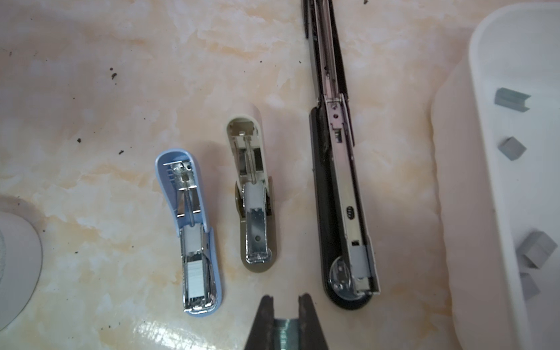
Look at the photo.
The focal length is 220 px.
What's the distance to the white tray at (x=472, y=48) from the camera position in mm? Format: JSON
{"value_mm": 142}
camera to the long black stapler at (x=339, y=187) distance pls
Give it in mm. Format: JSON
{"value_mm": 155}
Along the viewing direction, how far away is the blue stapler at (x=191, y=236) in mm? Format: JSON
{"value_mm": 165}
Estimate the real-world distance between the white tray at (x=472, y=48) and the blue stapler at (x=191, y=236). Give it in mm. Format: JSON
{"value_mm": 222}
Tell me the distance from the camera to the spot at pixel (x=64, y=124). Give it in mm. Format: JSON
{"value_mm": 211}
From where this photo was taken, how far away is the spot at pixel (x=40, y=30) in mm? Format: JSON
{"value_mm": 243}
How far into the scene is the beige stapler at (x=253, y=194), counting from the camera in mm? Format: JSON
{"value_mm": 163}
